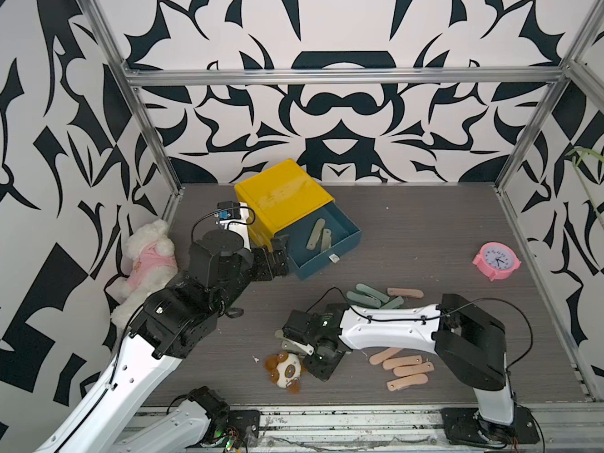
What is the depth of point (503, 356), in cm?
50.3
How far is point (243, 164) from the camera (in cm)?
120.2
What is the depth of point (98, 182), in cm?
86.1
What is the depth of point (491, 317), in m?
0.52
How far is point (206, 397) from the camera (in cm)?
67.2
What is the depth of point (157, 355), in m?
0.42
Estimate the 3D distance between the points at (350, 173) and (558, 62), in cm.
67.3
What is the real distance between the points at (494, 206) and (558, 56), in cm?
48.0
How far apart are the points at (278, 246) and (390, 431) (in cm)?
51.0
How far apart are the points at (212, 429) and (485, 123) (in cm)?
109.6
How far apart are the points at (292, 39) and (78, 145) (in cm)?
56.8
